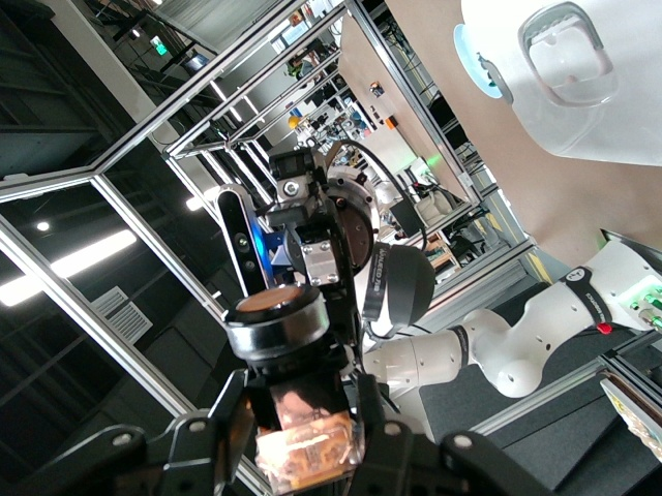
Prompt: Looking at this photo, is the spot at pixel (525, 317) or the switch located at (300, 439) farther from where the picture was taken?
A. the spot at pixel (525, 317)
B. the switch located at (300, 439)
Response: A.

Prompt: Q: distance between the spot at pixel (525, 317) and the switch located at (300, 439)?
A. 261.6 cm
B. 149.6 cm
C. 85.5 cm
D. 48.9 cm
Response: C.

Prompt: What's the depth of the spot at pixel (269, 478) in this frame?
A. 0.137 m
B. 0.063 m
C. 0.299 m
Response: A.

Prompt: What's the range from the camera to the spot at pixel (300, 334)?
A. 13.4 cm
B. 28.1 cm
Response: A.

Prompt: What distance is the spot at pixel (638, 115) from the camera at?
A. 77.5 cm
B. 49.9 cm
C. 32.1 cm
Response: C.

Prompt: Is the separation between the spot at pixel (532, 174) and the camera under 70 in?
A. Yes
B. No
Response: A.

